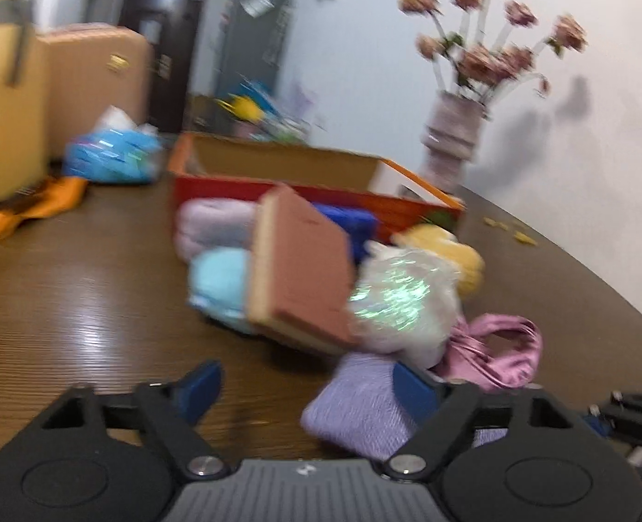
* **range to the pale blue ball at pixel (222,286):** 0.214 metres
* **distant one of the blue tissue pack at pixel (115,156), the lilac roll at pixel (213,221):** The blue tissue pack
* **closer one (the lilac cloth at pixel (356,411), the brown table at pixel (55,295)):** The lilac cloth
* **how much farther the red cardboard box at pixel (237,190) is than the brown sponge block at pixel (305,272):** 0.096 metres
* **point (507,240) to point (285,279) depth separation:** 0.396 metres
